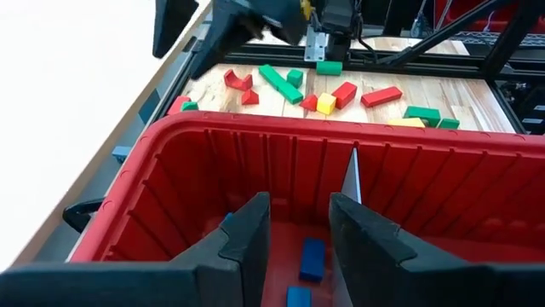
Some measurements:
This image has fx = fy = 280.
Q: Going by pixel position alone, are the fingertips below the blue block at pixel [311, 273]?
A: no
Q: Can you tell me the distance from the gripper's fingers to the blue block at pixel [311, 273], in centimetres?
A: 28.0 centimetres
